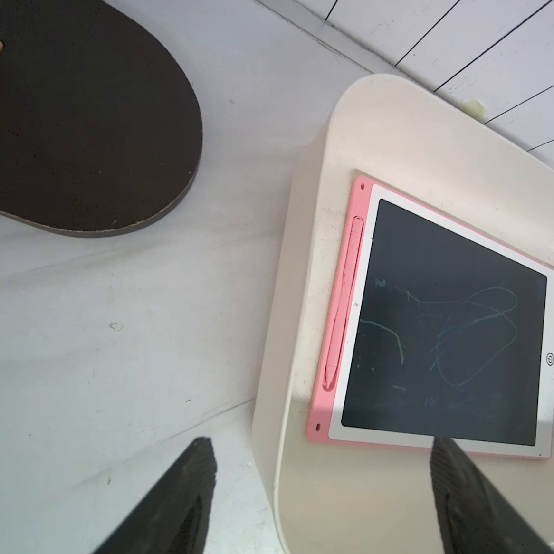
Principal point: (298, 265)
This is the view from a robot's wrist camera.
### Using camera axes x right, y down, z forward, what displacement in centimeters would take the gripper's fingertips to the writing tablet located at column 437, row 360?
(10.1, 1.9, 16.7)

### Estimate where the pink stylus is relative to the camera in 3D, returning x, y, z in centimeters with axes x right, y down, z forward.
(1.6, 4.8, 22.9)

